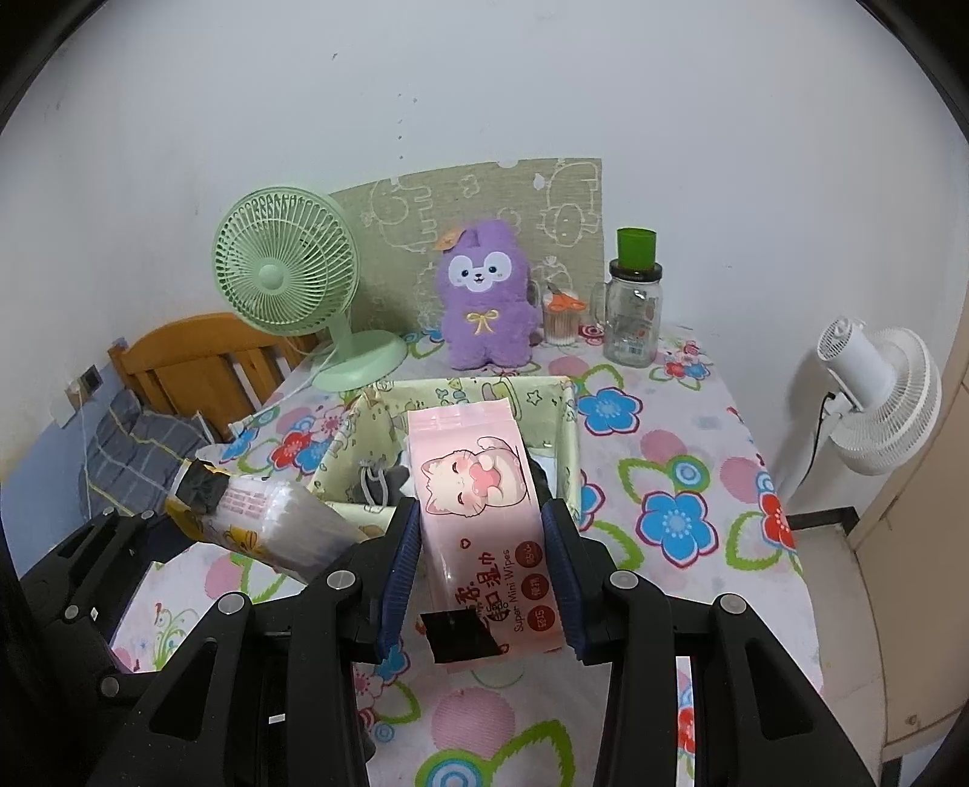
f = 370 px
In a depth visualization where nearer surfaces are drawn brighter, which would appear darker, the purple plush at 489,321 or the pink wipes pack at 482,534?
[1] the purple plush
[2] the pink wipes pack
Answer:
[1] the purple plush
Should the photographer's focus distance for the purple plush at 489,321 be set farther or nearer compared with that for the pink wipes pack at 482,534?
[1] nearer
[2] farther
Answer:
[2] farther
